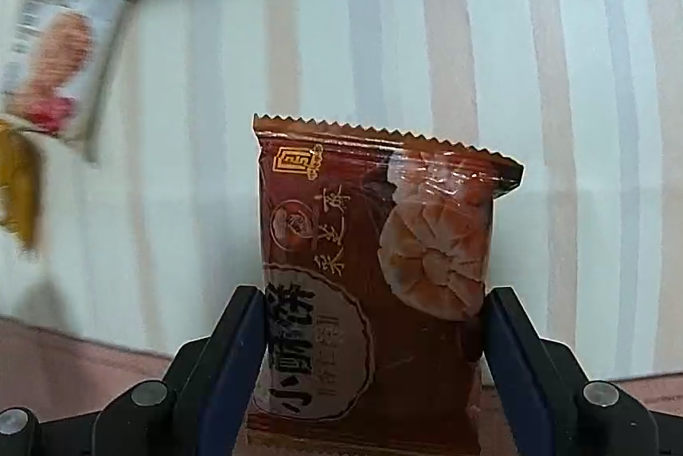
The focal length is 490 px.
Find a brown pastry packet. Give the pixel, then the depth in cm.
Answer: (376, 292), 10.6 centimeters
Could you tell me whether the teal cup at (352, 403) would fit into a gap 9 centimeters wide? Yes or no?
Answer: Not in view.
